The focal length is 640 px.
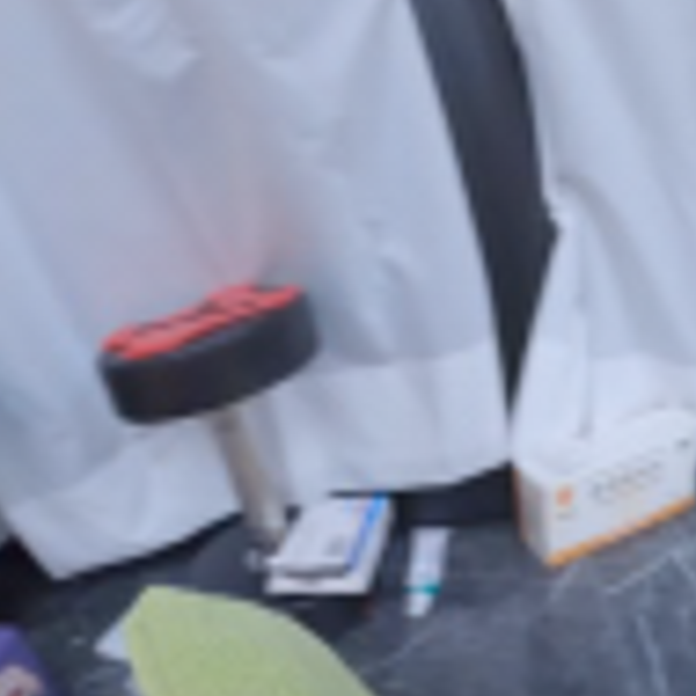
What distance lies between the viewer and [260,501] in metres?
0.497

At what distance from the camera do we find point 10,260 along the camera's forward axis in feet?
1.495

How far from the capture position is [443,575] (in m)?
0.517

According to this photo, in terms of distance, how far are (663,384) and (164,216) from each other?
17.73 inches

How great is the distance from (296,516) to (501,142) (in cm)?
36.1

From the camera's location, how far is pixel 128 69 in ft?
1.307

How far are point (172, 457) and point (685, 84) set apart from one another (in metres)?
0.578

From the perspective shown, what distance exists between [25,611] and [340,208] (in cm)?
53.3

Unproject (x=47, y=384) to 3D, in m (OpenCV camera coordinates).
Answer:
(-0.247, 0.020, 0.495)

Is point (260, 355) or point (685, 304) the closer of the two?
point (260, 355)

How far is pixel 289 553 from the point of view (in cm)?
47.0

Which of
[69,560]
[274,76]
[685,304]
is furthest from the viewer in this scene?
[69,560]

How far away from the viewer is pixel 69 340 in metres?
0.500

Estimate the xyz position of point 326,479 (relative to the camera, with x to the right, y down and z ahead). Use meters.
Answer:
(-0.019, 0.116, 0.561)

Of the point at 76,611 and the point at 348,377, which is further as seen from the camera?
the point at 76,611

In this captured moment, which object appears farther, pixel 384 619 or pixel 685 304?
pixel 685 304

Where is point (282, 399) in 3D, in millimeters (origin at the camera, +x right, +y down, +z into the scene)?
(-56, 43, 551)

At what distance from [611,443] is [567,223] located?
0.189 m

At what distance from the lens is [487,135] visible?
49.1cm

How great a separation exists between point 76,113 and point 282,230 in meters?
0.176

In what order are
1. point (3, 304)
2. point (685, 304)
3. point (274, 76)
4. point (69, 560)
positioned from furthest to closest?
1. point (69, 560)
2. point (685, 304)
3. point (3, 304)
4. point (274, 76)

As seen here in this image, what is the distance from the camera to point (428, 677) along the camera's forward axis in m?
0.408

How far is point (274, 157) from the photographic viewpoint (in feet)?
1.417
